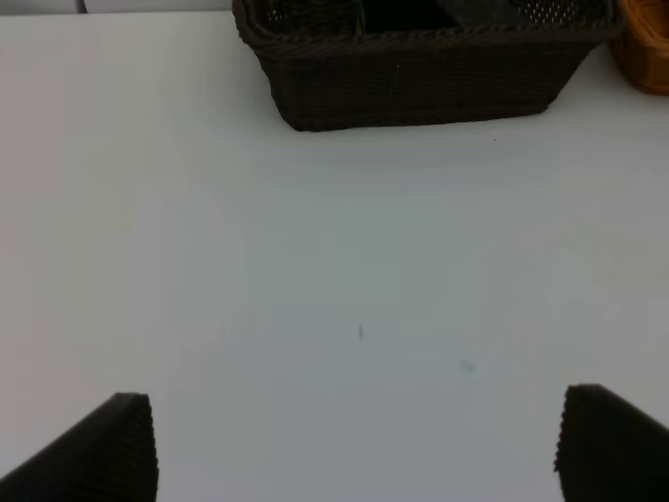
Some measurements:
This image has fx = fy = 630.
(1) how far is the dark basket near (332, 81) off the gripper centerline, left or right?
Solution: left: 0.007 meters
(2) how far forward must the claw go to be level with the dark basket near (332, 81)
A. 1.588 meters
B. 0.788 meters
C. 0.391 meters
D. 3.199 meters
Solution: C
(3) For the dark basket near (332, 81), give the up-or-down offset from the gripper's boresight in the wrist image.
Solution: up: 0.008 meters
